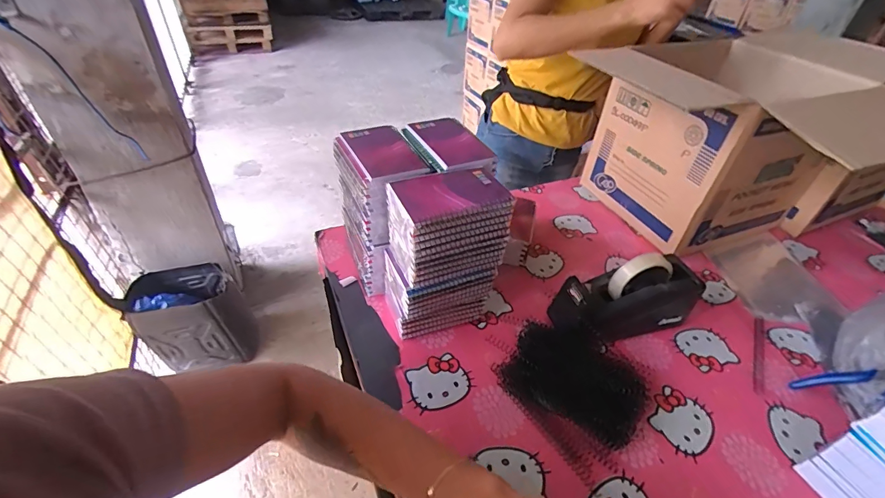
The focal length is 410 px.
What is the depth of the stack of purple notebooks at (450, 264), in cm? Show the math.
Opposite edges: (450, 171), (450, 326)
True size ≈ 21.2 cm
Size in the image = 326 - 171 = 155 px
Depth = focal length × true size / size in the image = 410 × 21.2 / 155 = 56.1 cm
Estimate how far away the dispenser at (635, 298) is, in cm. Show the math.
Opposite edges: (549, 319), (700, 279)
True size ≈ 22.6 cm
Size in the image = √((700 - 549)² + (319 - 279)²) = 156 px
Depth = focal length × true size / size in the image = 410 × 22.6 / 156 = 59.4 cm
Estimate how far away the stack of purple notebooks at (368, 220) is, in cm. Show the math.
Opposite edges: (357, 130), (381, 294)
True size ≈ 24.9 cm
Size in the image = √((381 - 357)² + (294 - 130)²) = 166 px
Depth = focal length × true size / size in the image = 410 × 24.9 / 166 = 61.5 cm
